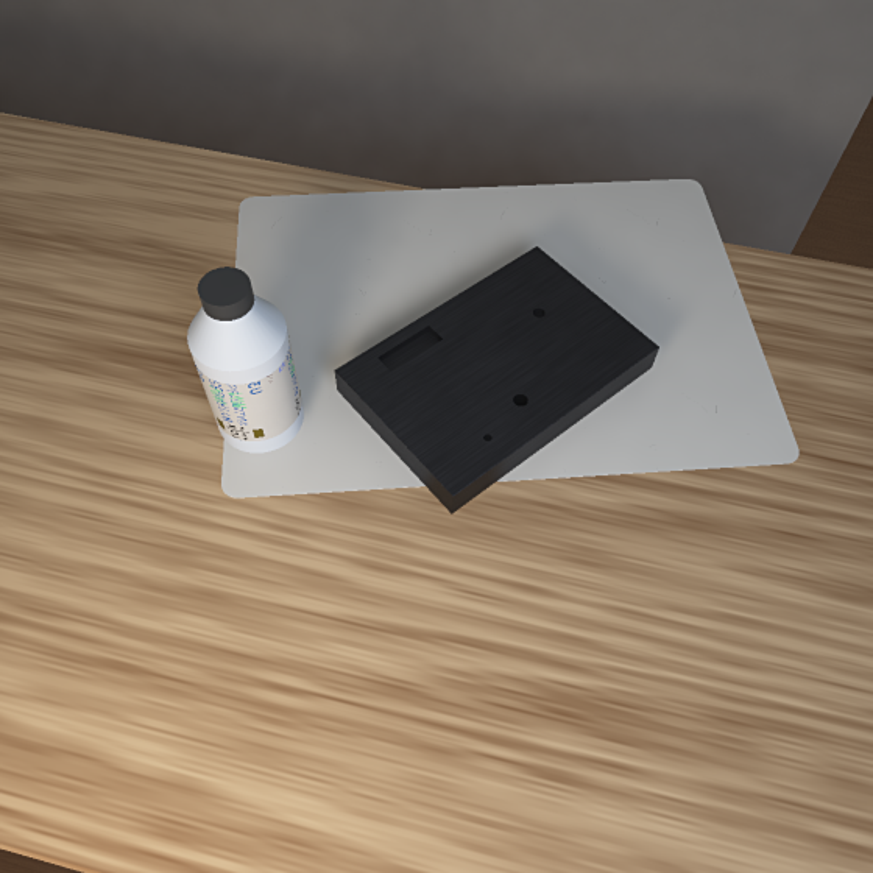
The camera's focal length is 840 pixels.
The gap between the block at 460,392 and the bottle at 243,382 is 3 cm.
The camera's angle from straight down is 33 deg.
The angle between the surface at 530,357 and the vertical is 90 deg.
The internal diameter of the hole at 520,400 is 1 cm.
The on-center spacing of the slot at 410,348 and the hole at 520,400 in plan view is 9 cm.
